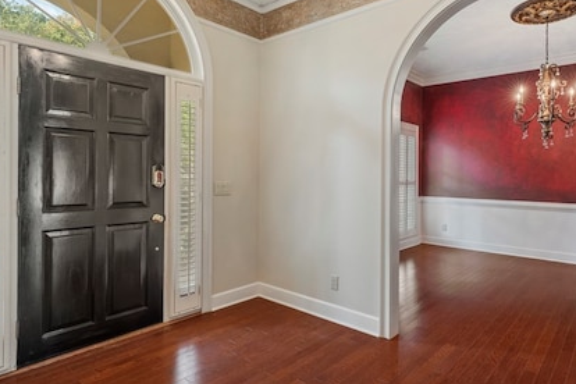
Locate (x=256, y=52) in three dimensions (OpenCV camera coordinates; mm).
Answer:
(-304, -1505, 3908)

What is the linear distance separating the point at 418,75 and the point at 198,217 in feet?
15.5

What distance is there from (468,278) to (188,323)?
10.8 feet

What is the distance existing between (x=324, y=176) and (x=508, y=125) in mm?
4007

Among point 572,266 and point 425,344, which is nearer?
point 425,344

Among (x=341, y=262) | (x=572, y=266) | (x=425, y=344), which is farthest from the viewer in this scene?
(x=572, y=266)

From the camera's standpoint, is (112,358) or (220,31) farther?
(220,31)

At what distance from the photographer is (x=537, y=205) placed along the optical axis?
17.0 feet

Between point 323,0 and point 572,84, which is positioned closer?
point 323,0

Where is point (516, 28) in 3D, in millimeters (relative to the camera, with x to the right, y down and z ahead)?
(2809, -2003, 3990)

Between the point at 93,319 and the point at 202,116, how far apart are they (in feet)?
6.06

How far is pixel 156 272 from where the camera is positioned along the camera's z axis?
3328 mm

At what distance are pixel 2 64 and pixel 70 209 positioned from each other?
1.02m

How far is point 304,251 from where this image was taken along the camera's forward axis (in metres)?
3.59

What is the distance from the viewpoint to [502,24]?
390 cm

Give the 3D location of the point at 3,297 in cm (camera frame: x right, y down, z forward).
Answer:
(-179, 67, 268)

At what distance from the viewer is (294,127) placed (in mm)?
3618

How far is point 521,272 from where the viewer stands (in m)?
4.58

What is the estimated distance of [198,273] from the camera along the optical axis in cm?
357

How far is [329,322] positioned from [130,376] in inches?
61.1

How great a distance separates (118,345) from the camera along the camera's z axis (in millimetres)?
3063

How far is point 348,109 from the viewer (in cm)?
314

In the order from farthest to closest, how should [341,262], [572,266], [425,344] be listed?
[572,266]
[341,262]
[425,344]
